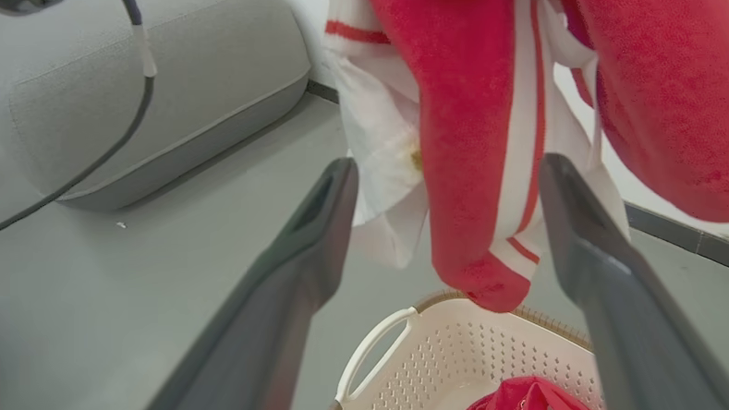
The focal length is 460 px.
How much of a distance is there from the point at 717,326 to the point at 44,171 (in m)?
0.945

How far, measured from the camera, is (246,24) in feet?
2.533

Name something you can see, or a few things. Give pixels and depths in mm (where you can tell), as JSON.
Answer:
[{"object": "seat", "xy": [156, 65]}, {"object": "cream perforated basket", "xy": [406, 397], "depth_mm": 449}, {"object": "hanging garment", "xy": [479, 9], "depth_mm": 93}]

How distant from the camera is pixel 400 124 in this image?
0.120 m

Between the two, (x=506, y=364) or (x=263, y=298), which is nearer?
(x=263, y=298)

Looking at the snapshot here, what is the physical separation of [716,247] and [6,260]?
105.2 centimetres

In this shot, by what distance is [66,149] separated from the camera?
68.4cm

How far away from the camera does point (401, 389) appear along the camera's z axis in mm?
444

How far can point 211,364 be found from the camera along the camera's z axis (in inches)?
2.66

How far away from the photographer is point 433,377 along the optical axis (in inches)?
18.32

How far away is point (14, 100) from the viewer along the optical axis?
2.115 ft

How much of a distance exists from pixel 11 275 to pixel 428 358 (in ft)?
2.182

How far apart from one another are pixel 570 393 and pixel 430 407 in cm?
13.6

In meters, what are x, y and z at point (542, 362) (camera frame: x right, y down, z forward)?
(0.168, 0.147, 0.429)

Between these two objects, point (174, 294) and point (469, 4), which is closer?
point (469, 4)

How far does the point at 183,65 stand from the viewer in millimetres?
731

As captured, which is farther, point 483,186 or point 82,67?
point 82,67

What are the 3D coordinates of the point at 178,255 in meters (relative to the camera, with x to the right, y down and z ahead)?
(-0.263, 0.070, 0.712)
